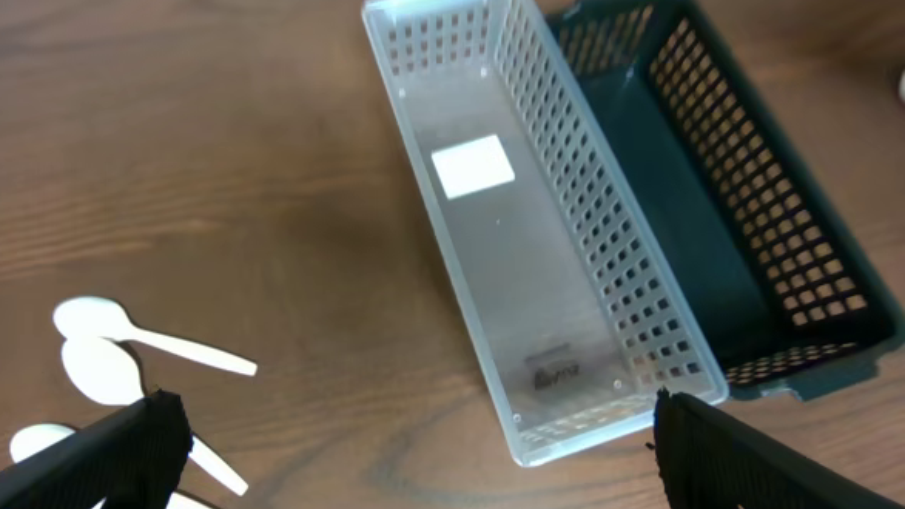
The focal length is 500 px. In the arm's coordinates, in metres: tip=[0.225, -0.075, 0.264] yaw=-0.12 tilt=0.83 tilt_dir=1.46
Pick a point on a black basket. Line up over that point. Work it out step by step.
Black basket: pixel (797, 312)
Spot straight below the gripper: (413, 433)
Gap right in the image: about 0.271 m
Gap up in the image: about 0.082 m
Image right, in the arm's axes = (cos(yaw), sin(yaw)) = (cos(-0.12), sin(-0.12)) = (0.993, -0.120)
Image up, in the arm's axes = (-sin(yaw), cos(yaw)) = (0.120, 0.993)
Move = gap right * image right + gap up * image up = 0.271 * (0.993, -0.120) + 0.082 * (0.120, 0.993) = (0.279, 0.049) m
New position = tip + move = (0.225, -0.075) + (0.279, 0.049) = (0.504, -0.026) m
Length of the move = sqrt(0.279^2 + 0.049^2) = 0.283 m
Lined up before the move (within 0.02 m)? 0.283 >= 0.02, so no
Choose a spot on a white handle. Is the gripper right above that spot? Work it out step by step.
White handle: pixel (187, 349)
Spot straight below the gripper: (413, 433)
Gap right in the image: about -0.169 m
Gap up in the image: about 0.056 m
Image right, in the arm's axes = (cos(yaw), sin(yaw)) = (cos(-0.12), sin(-0.12)) = (0.993, -0.120)
Image up, in the arm's axes = (-sin(yaw), cos(yaw)) = (0.120, 0.993)
Move = gap right * image right + gap up * image up = -0.169 * (0.993, -0.120) + 0.056 * (0.120, 0.993) = (-0.161, 0.076) m
New position = tip + move = (0.225, -0.075) + (-0.161, 0.076) = (0.064, 0.001) m
Length of the move = sqrt((-0.161)^2 + 0.076^2) = 0.178 m
Lined up (within 0.02 m)? 0.178 >= 0.02, so no
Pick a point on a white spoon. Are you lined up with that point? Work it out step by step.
White spoon: pixel (39, 435)
Spot straight below the gripper: (413, 433)
Gap right in the image: about -0.265 m
Gap up in the image: about -0.006 m
Image right, in the arm's axes = (cos(yaw), sin(yaw)) = (cos(-0.12), sin(-0.12)) = (0.993, -0.120)
Image up, in the arm's axes = (-sin(yaw), cos(yaw)) = (0.120, 0.993)
Move = gap right * image right + gap up * image up = -0.265 * (0.993, -0.120) + (-0.006) * (0.120, 0.993) = (-0.264, 0.026) m
New position = tip + move = (0.225, -0.075) + (-0.264, 0.026) = (-0.039, -0.049) m
Length of the move = sqrt((-0.264)^2 + 0.026^2) = 0.265 m
Lined up (within 0.02 m)? 0.265 >= 0.02, so no
